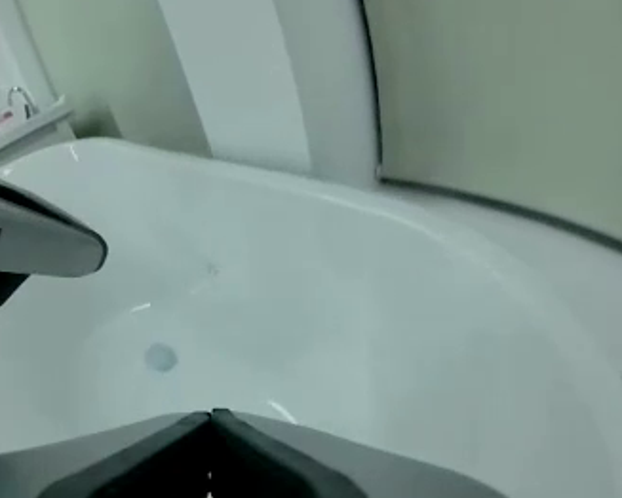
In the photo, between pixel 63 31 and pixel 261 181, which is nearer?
pixel 261 181

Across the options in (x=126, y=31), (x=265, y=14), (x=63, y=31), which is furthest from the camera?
(x=63, y=31)

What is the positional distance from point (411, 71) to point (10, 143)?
1.163 metres

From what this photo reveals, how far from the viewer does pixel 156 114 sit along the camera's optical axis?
714mm

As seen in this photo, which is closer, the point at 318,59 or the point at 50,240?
the point at 50,240

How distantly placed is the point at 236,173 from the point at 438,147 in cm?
29.0

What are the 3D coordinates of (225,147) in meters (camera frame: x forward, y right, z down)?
(0.412, -0.123, -0.157)

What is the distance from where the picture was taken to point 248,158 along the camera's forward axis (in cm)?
40.1

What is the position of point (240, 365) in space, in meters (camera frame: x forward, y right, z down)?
(0.507, -0.124, 0.223)

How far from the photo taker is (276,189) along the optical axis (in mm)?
326

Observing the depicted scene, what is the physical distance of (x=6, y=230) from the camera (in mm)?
87

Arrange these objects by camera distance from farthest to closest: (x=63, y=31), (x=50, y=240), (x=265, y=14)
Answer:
(x=63, y=31), (x=265, y=14), (x=50, y=240)

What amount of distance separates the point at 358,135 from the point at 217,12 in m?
0.241

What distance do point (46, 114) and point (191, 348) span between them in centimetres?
98.8

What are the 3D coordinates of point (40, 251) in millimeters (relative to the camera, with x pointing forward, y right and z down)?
(104, -136, 0)

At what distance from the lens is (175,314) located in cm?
59.1

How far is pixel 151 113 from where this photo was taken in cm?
72.2

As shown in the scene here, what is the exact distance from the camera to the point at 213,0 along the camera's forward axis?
0.271 metres

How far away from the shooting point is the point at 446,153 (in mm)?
416

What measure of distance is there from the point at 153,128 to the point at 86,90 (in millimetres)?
488

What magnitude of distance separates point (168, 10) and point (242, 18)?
0.453 feet

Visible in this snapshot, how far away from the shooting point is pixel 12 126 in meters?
0.592

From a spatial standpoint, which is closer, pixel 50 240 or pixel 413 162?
pixel 50 240
